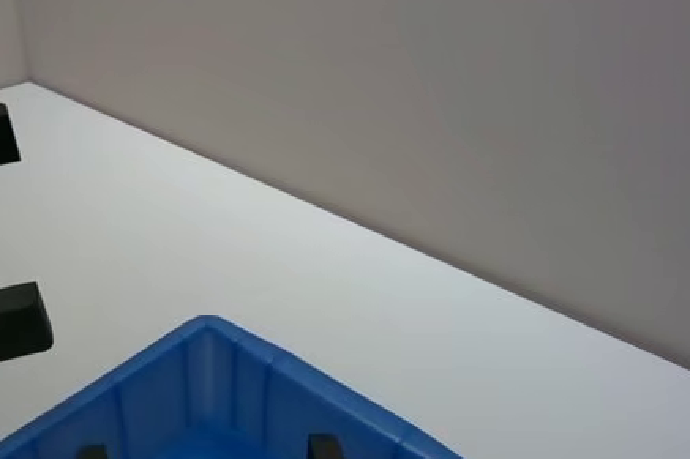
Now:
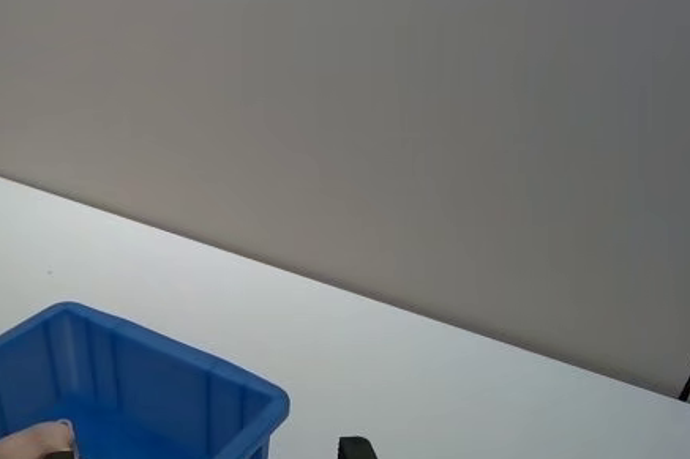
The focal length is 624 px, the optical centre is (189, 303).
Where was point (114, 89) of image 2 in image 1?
[260, 26]
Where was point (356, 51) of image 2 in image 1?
out of view
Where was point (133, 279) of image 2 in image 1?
[269, 264]
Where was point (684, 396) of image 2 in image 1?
out of view
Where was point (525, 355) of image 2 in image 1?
out of view
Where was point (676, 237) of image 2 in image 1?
out of view
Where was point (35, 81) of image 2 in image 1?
[163, 10]
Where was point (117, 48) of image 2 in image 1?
out of view
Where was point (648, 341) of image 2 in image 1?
out of view
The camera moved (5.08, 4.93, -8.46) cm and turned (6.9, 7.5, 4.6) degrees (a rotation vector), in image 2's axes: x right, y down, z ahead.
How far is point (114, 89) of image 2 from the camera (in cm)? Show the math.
In image 1: (260, 26)
Lens distortion: small
Without the rotation = (260, 26) rotated by (-6.9, -7.5, -4.6) degrees = (158, 111)
Shift in x = 158 - 114 = 44 px
Pixels from centre = 158 - 189 = -31 px
Depth = (focal length · move right - pixels from centre · move ahead) / shift = (624 · 5.08 - (-31) · (-8.46)) / 44 = (3169.92 - 262.26) / 44 = 2907.66 / 44 = 66.1 cm
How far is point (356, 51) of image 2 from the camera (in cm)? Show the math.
In image 1: out of view, so can't triangulate
Depth ≈ 48.2 cm
